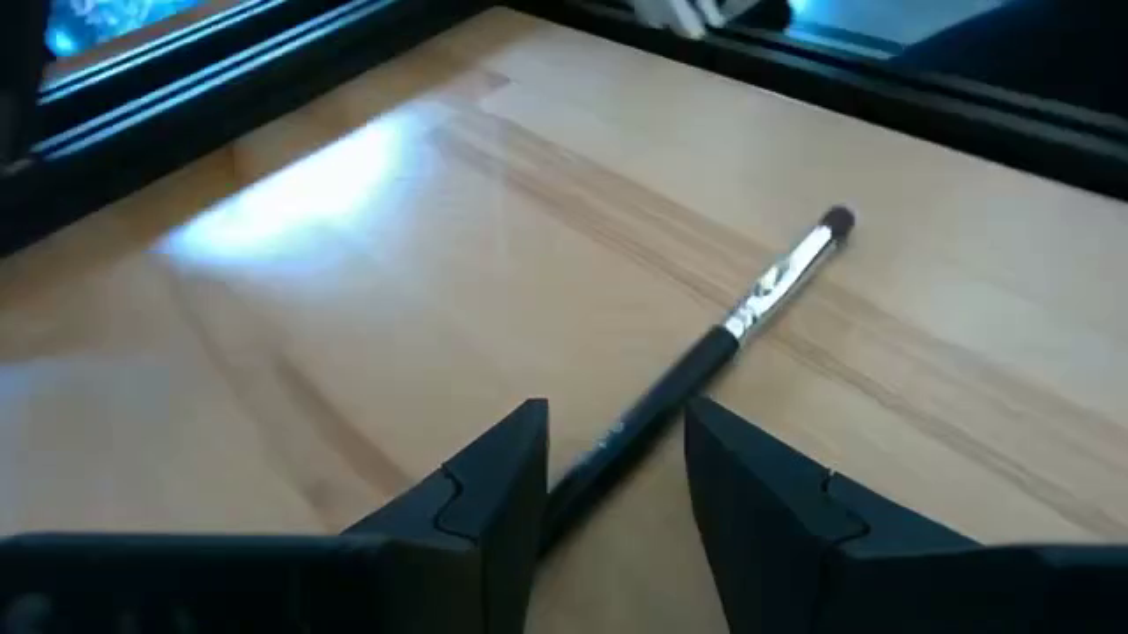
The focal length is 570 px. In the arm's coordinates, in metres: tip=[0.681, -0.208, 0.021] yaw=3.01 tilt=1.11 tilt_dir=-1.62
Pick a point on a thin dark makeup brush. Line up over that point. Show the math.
Thin dark makeup brush: pixel (707, 367)
Where the gripper would land: (627, 446)
Offset right in the image ≈ 0.019 m
Offset up in the image ≈ 0.018 m
Image right, in the arm's axes = (cos(yaw), sin(yaw)) = (cos(3.01), sin(3.01)) = (-0.991, 0.131)
Image up, in the arm's axes = (-sin(yaw), cos(yaw)) = (-0.131, -0.991)
Move = offset right × image right + offset up × image up = 0.019 × (-0.991, 0.131) + 0.018 × (-0.131, -0.991) = (-0.021, -0.015) m
Target = tip + move = (0.681, -0.208) + (-0.021, -0.015) = (0.660, -0.223) m
Distance to move = √((-0.021)² + (-0.015)²) = 0.026 m
Already lined up (within 0.02 m)? 0.026 ≥ 0.02, so no
